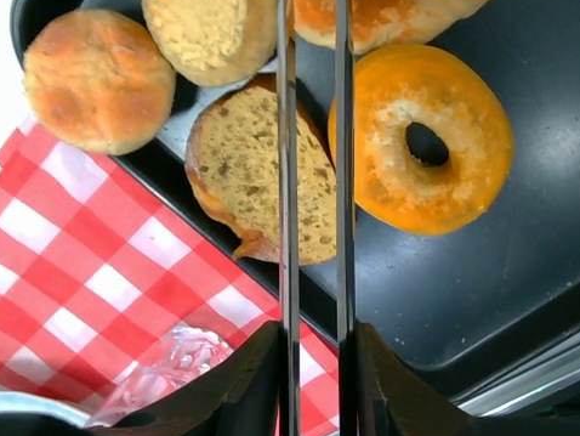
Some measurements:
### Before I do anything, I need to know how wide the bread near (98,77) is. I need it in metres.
To fit around the bread near (98,77), the fingers should spread 0.065 m.

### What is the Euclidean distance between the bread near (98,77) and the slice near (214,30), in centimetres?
Straight-line distance, the bread near (98,77) to the slice near (214,30): 5.8 cm.

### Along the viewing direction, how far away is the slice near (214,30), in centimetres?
The slice near (214,30) lies at roughly 21.5 cm from the camera.

